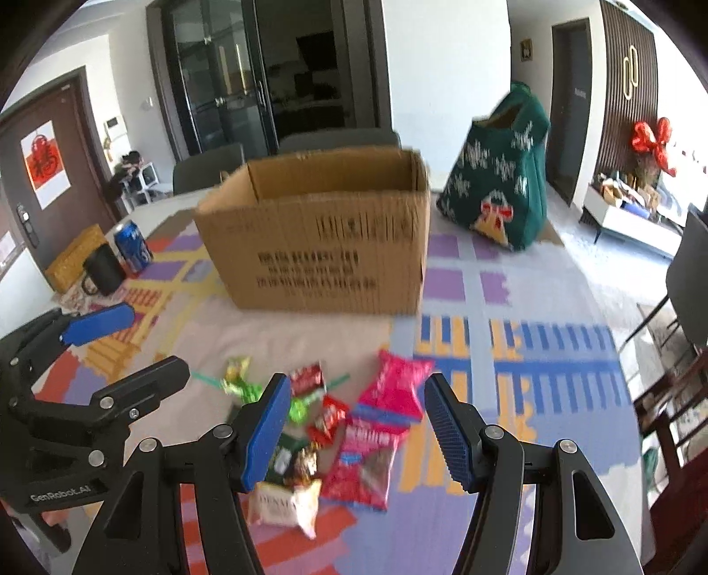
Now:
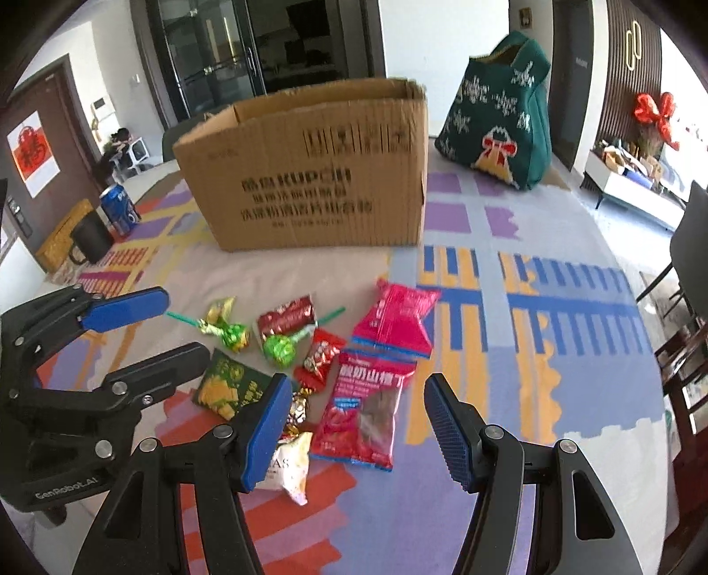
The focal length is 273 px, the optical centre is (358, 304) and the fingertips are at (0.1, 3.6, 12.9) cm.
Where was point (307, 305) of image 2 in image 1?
[317, 372]
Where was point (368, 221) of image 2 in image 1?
[372, 295]
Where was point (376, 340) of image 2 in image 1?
[376, 407]
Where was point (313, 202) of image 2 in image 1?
[324, 277]
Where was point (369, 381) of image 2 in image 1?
[370, 441]
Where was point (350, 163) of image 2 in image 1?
[358, 248]
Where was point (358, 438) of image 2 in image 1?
[360, 486]
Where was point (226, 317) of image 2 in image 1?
[244, 377]
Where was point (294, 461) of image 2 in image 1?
[306, 503]
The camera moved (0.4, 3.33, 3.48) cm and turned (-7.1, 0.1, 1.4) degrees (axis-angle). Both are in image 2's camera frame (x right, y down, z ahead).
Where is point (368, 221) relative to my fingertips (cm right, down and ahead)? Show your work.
In image 1: (372, 295)
Lens distortion: too large to triangulate
Estimated depth ~ 24.8 cm
Right of the camera ~ 1.0 cm
Down from the camera ~ -7.8 cm
From the fingertips = (right, down, depth) - fingertips = (1.0, -7.8, 24.8) - (0.1, 3.6, 12.9) = (0.9, -11.4, 11.9) cm
Between the fingers? no
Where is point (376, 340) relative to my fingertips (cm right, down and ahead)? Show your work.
In image 1: (376, 407)
Lens distortion: too large to triangulate
Estimated depth ~ 19.2 cm
Right of the camera = (x - centre x) * depth / focal length = (376 - 358) * 19.2 / 273 = 1.3 cm
Down from the camera = (y - centre y) * depth / focal length = (340 - 304) * 19.2 / 273 = 2.5 cm
From the fingertips = (right, down, depth) - fingertips = (1.3, 2.5, 19.2) - (0.1, 3.6, 12.9) = (1.2, -1.1, 6.3) cm
Between the fingers? no
